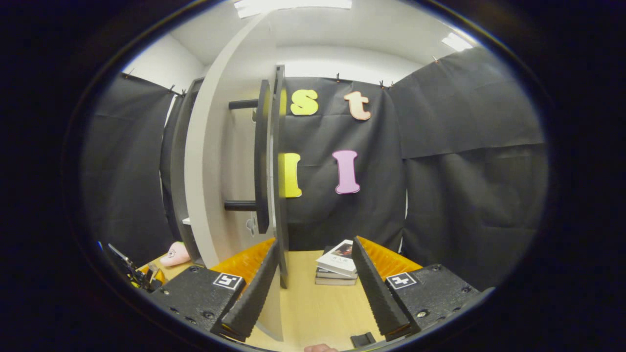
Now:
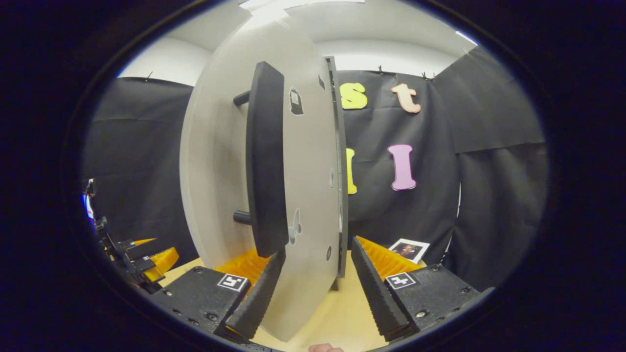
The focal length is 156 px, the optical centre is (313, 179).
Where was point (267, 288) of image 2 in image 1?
on the gripper
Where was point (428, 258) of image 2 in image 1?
hidden
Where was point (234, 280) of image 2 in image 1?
on the gripper
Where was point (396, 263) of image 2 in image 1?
on the gripper
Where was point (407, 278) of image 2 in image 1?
on the gripper
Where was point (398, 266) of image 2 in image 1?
on the gripper
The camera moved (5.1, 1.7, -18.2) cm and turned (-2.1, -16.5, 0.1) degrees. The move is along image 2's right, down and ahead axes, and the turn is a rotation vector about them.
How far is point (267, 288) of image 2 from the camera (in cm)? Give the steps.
Same point in image 1: it moves with the camera, so can't triangulate
Depth by eye ≈ 8.0 cm
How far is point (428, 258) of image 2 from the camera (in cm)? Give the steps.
Same point in image 1: hidden, so can't triangulate
Depth by eye ≈ 80.1 cm
